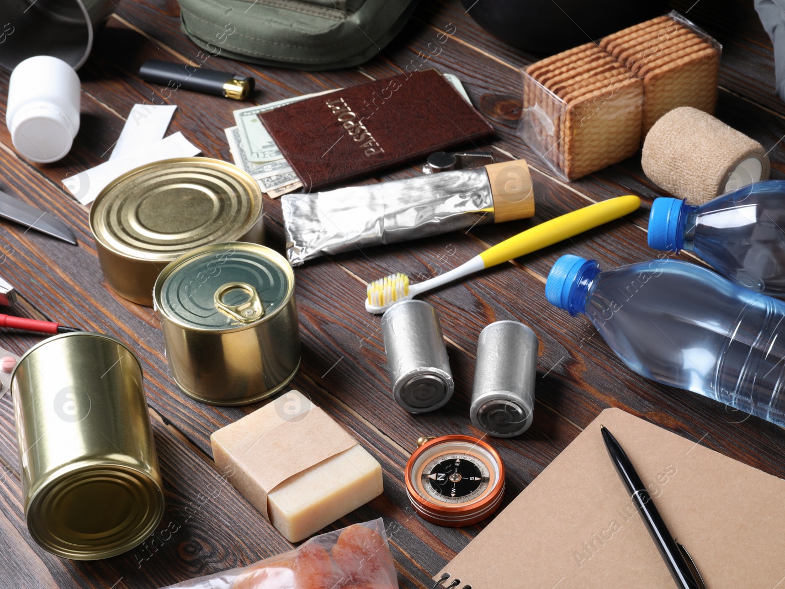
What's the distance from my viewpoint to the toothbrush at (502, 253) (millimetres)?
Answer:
748 mm
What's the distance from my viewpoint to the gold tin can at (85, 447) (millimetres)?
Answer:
596 mm
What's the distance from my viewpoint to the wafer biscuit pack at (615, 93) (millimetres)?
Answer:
768 mm
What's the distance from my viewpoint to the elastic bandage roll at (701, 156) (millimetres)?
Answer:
746 mm
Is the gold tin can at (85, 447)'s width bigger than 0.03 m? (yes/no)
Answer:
yes
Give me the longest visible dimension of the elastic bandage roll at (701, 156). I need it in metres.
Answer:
0.075 m
